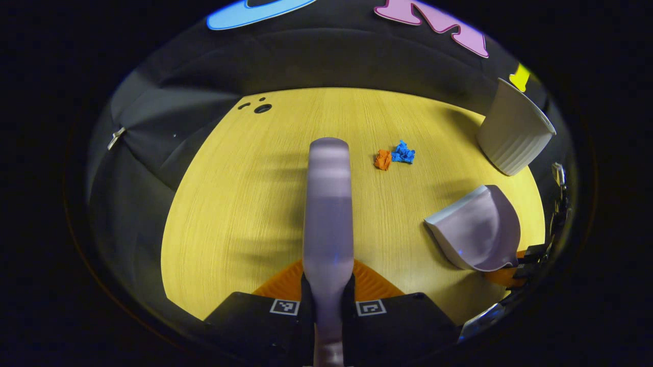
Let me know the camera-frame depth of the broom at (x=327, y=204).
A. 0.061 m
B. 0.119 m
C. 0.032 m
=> B
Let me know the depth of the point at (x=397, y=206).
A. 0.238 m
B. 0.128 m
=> A
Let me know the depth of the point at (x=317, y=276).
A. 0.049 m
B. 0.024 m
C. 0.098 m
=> C
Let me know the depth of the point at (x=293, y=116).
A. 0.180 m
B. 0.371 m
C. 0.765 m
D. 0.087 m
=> B
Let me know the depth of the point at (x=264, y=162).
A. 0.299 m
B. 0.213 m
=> A
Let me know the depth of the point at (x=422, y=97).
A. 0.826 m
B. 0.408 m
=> B
